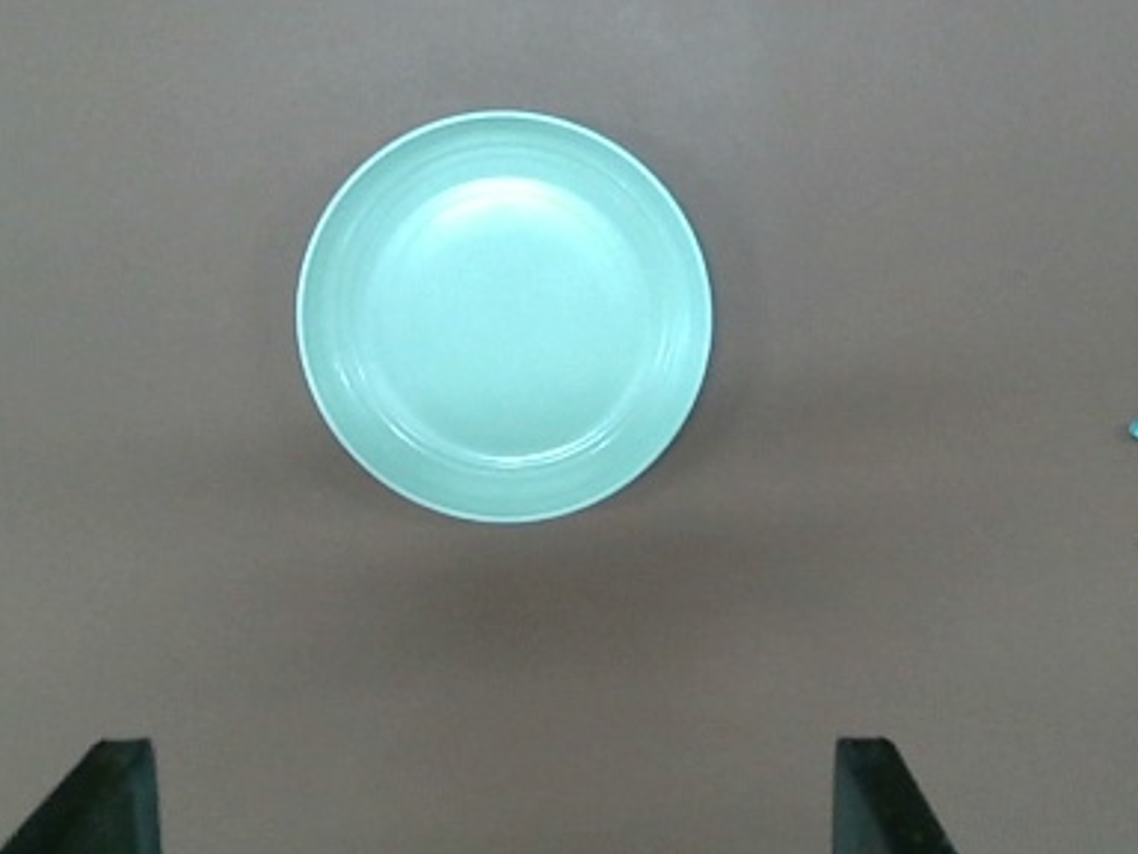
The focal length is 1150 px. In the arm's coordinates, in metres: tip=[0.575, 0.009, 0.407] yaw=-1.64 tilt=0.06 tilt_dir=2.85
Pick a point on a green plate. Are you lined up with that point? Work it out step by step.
Green plate: at (508, 309)
Where the gripper would land: (563, 332)
Error right in the picture ≈ -0.027 m
Error up in the picture ≈ 0.011 m
Picture right, in the arm's axes = (cos(yaw), sin(yaw)) = (cos(-1.64), sin(-1.64)) = (-0.069, -0.998)
Picture up, in the arm's axes = (-sin(yaw), cos(yaw)) = (0.998, -0.069)
Move = error right × picture right + error up × picture up = -0.027 × (-0.069, -0.998) + 0.011 × (0.998, -0.069) = (0.013, 0.026) m
Goal = tip + move = (0.575, 0.009) + (0.013, 0.026) = (0.588, 0.035) m
Length of the move = √(0.013² + 0.026²) = 0.029 m
Lined up (within 0.02 m)? 0.029 ≥ 0.02, so no
